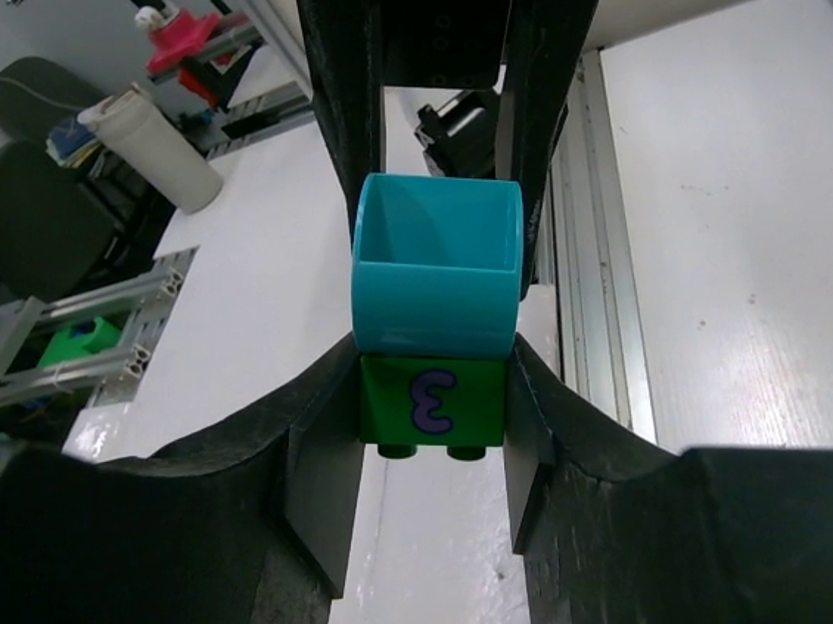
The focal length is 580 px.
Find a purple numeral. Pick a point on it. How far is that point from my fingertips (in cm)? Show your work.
Where the fingertips would meet: at (435, 343), depth ≈ 14.9 cm
Purple numeral: at (440, 379), depth ≈ 12.4 cm
Ahead = object depth - fingertip depth = 12.4 - 14.9 = -2.5 cm
Right of the fingertips ≈ 0.2 cm
Down from the fingertips ≈ 0.5 cm
Total distance = √(ahead² + right² + down²) = √((-2.5)² + 0.2² + 0.5²) = 2.6 cm
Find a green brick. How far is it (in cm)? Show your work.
Location: (420, 401)
Edges: (430, 445), (433, 359)
Size in the image = √((433 - 430)² + (445 - 359)²) = 86 px
Actual size ≈ 1.9 cm
Distance = focal length · actual size / size in the image = 580 · 1.9 / 86 = 12.8 cm
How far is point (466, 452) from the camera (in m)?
0.132
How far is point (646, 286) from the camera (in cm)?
47.7
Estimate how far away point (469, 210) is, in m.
0.124
